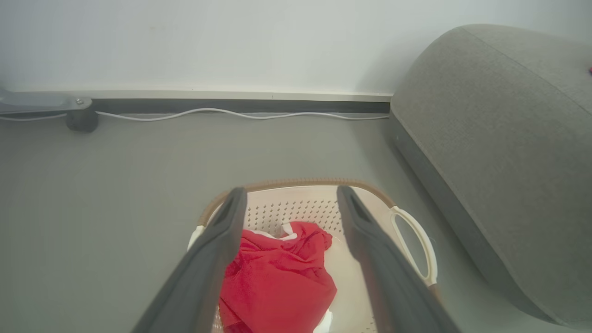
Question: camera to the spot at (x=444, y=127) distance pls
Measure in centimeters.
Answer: approximately 46.0 cm

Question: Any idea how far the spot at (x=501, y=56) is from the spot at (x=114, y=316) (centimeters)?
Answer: approximately 76.6 cm

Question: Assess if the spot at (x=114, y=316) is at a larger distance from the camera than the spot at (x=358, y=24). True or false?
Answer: false

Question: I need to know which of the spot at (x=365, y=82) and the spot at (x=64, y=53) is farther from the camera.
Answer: the spot at (x=365, y=82)

